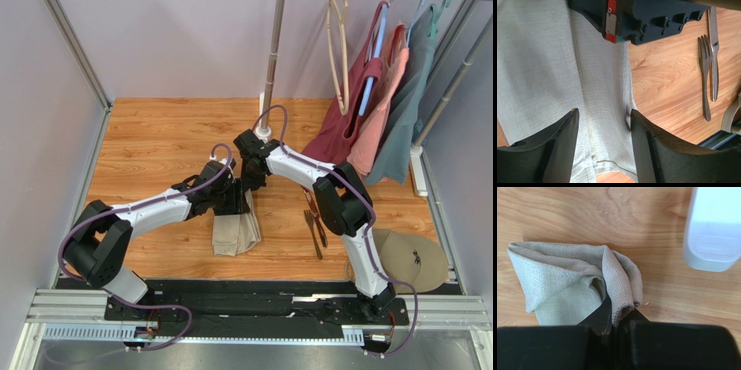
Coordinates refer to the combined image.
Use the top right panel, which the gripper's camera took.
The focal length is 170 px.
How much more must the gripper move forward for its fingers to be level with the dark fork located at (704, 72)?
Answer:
0.120 metres
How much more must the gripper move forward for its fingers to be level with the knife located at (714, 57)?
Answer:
0.140 metres
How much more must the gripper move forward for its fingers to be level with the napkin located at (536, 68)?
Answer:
0.038 metres
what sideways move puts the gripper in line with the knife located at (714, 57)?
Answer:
0.179 metres right
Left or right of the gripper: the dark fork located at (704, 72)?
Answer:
Right
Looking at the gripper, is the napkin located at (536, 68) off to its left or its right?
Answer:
Left
